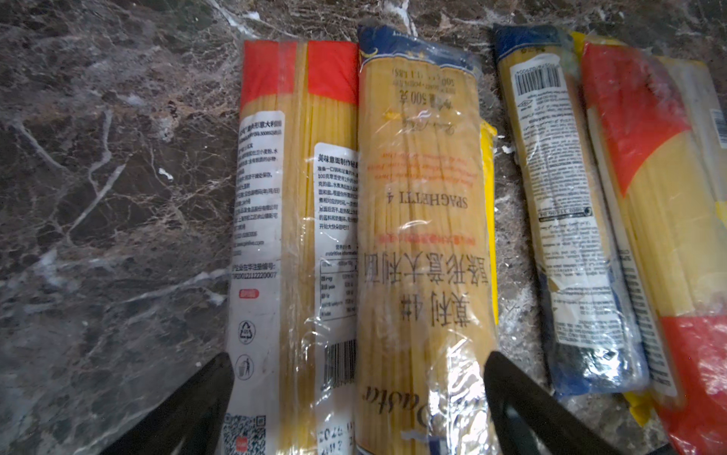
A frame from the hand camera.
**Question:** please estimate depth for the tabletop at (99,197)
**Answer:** 151 millimetres

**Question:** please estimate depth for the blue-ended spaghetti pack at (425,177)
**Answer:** 136 millimetres

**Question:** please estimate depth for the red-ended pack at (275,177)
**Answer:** 143 millimetres

